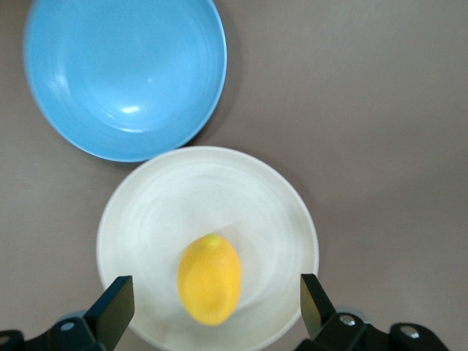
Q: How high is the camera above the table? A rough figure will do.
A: roughly 301mm
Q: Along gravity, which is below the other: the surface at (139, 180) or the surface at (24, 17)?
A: the surface at (24, 17)
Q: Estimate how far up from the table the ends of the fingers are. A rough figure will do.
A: roughly 147mm
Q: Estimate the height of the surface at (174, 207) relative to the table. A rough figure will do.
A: roughly 16mm
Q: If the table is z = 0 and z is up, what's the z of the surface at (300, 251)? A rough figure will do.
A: roughly 25mm
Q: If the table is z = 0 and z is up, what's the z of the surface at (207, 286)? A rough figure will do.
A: roughly 66mm
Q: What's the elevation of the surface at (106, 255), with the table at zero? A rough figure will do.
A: roughly 25mm
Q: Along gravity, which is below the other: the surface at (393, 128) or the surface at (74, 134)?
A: the surface at (393, 128)
